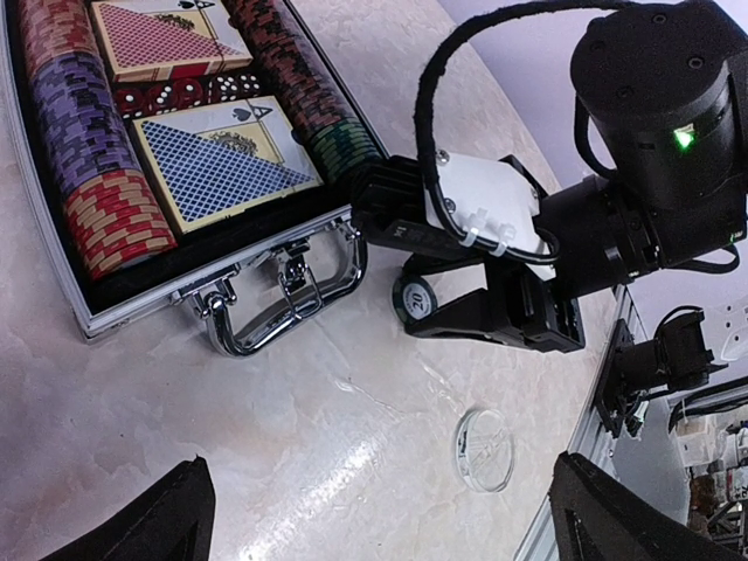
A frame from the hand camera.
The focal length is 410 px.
(1) Would you say the handle is less than 5.5 centimeters from the gripper's fingertips?
Solution: no
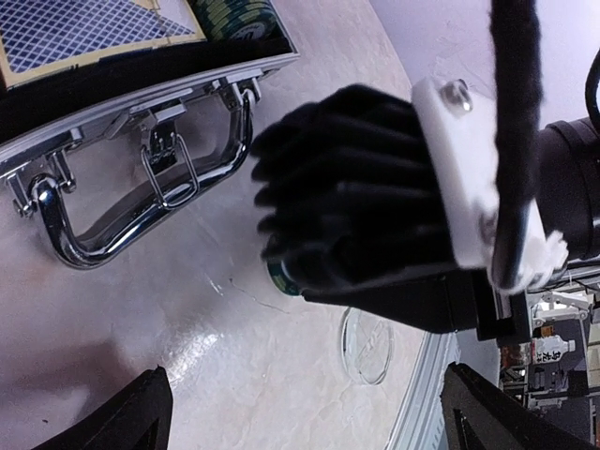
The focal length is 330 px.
(2) Would you say the handle at 141,211 is less than 10 centimeters from the gripper's fingertips?
Solution: yes
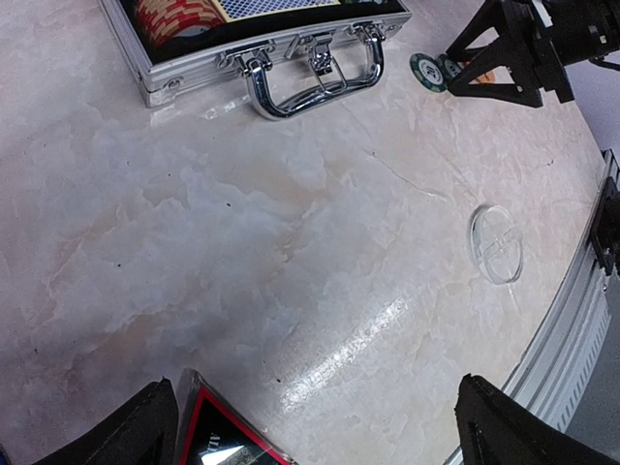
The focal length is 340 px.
(3) Would you say the handle at 322,94 is less than 7.5 centimeters from the gripper's fingertips?
Solution: no
